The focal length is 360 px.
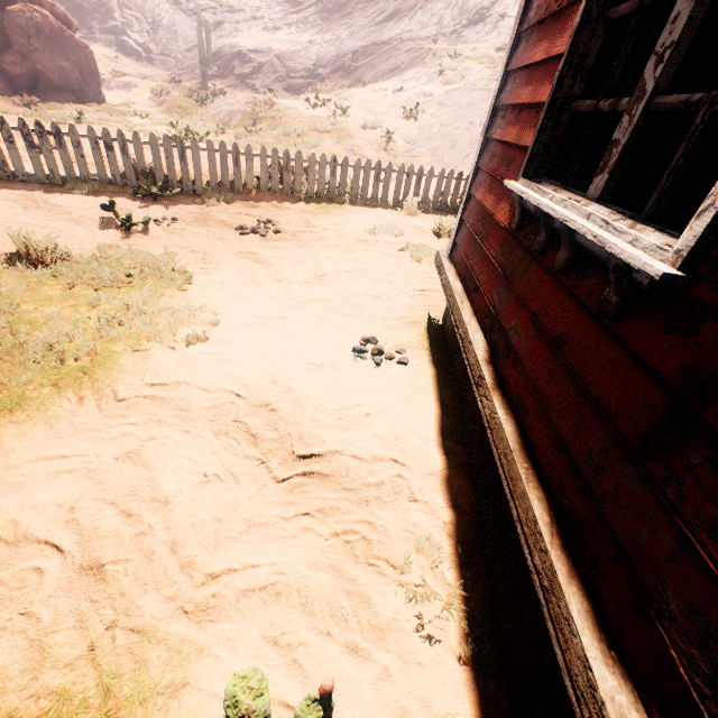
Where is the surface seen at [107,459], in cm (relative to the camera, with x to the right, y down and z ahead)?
(-159, 63, 226)

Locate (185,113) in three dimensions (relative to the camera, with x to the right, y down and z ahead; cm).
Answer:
(-945, -1337, 1958)

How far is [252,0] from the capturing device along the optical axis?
42.7 m

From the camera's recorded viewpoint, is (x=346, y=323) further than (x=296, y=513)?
Yes

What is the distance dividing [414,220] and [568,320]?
6.73 meters

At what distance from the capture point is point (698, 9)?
1.12 m

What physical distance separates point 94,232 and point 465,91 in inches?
681

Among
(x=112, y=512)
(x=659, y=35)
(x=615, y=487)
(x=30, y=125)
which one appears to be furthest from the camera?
(x=30, y=125)

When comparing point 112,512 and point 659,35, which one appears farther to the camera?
point 659,35

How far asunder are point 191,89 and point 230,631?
33.1m

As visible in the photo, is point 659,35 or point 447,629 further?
point 659,35

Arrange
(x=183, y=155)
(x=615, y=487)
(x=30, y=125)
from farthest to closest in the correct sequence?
(x=30, y=125)
(x=183, y=155)
(x=615, y=487)

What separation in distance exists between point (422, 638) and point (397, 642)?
12 cm

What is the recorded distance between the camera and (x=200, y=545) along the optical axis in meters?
1.94

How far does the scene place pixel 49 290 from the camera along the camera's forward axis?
3.79 metres

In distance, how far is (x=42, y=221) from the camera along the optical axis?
5207mm

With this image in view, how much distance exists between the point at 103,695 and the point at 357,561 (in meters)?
1.18

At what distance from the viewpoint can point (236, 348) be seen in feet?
11.3

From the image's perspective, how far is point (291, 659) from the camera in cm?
162

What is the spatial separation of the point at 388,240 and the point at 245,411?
4325 millimetres

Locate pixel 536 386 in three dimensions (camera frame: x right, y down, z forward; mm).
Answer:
(783, 121, 1580)

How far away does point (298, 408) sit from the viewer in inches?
115

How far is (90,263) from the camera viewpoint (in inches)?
168
